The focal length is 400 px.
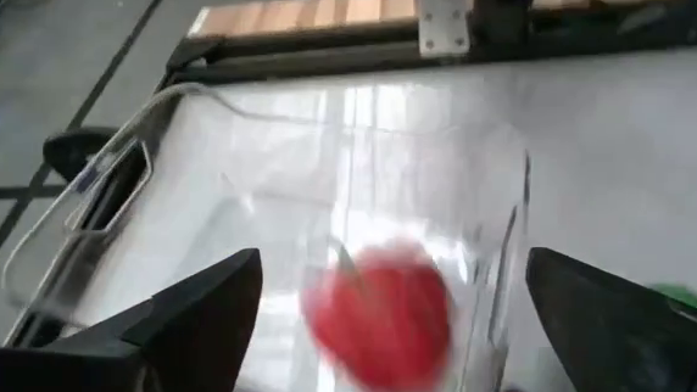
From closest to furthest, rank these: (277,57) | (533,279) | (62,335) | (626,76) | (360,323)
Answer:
(533,279), (360,323), (62,335), (626,76), (277,57)

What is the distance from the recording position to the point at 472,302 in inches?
10.18

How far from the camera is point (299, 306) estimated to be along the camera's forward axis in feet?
0.914

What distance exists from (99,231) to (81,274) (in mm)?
38

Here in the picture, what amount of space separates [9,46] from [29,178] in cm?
129.2

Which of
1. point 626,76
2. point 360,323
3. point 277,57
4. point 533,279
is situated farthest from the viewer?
point 277,57

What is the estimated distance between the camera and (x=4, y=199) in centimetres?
160.5

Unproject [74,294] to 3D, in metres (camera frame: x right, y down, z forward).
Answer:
(-0.216, 0.077, 0.313)

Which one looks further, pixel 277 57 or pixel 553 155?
pixel 277 57

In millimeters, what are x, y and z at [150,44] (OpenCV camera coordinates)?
(-1059, -812, 2130)

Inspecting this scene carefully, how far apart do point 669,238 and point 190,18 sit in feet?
8.080

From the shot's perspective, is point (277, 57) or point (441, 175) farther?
point (277, 57)

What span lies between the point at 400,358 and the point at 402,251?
0.092 meters

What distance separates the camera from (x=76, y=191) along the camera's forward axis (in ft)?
1.215

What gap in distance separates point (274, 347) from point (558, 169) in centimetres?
25.1

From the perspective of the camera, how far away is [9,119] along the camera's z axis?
1.931 m

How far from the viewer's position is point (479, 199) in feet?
0.992

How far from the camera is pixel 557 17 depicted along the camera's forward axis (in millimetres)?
385

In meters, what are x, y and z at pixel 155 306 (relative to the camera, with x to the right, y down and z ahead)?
(-0.036, 0.020, 0.073)

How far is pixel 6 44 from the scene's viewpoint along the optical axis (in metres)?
2.396

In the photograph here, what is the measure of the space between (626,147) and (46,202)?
1.870 metres

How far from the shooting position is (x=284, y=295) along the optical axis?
286 mm

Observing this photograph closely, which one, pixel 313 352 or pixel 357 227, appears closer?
pixel 313 352
